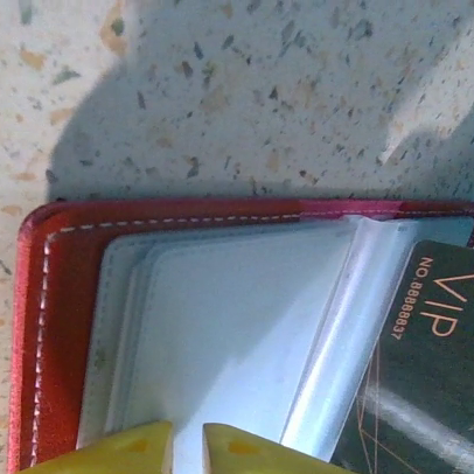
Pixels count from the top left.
The lateral move that lines the hand up with the red card holder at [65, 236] is 1.7 cm to the left.
The up/down offset of the red card holder from the tool axis, in the gripper's frame, is 5.0 cm up.
The left-right offset of the dark VIP card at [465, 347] with respect to the end effector is 7.8 cm to the right.
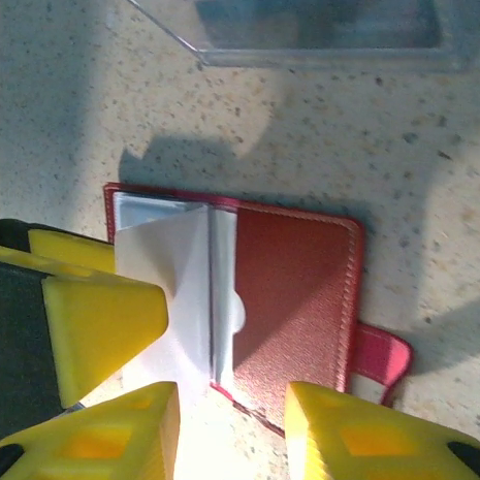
The lateral move that lines the hand up with the red cover at [298, 258] is 2.7 cm to the right.
The left-right offset of the wallet with respect to the end effector is 1.3 cm to the right.
